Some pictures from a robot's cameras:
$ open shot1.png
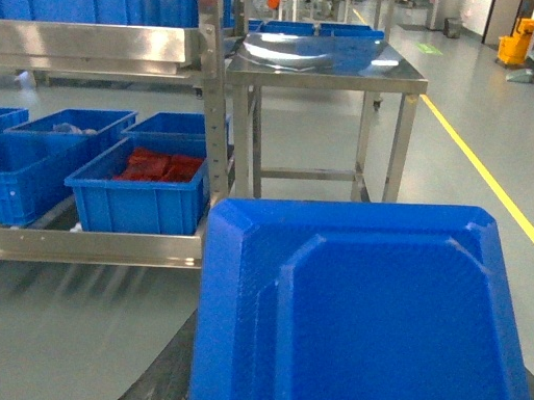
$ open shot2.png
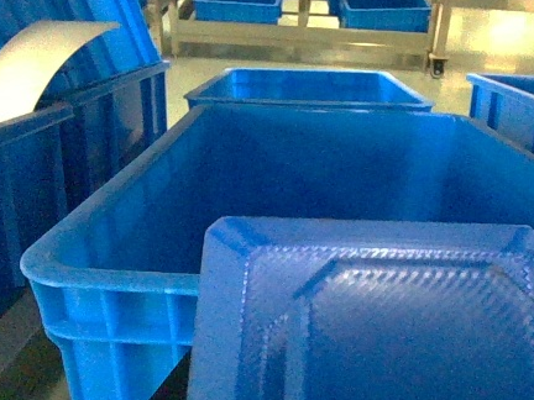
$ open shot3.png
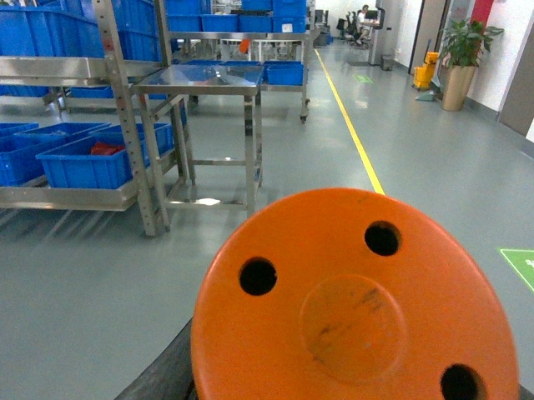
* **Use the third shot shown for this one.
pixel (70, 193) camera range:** 150cm
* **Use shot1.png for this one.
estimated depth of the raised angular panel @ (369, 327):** 6cm
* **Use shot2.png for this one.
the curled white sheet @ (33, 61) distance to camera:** 54cm
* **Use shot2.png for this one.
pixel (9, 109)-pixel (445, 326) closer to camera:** pixel (445, 326)
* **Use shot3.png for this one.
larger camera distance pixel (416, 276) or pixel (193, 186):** pixel (193, 186)
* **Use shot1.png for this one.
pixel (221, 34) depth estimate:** 104cm
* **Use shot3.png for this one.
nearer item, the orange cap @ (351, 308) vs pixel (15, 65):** the orange cap @ (351, 308)
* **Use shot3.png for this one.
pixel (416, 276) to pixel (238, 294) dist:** 4cm
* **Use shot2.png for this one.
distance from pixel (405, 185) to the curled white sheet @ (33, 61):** 43cm
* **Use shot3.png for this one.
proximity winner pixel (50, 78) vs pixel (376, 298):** pixel (376, 298)
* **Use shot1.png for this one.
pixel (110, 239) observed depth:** 120cm
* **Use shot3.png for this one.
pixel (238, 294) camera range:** 7cm
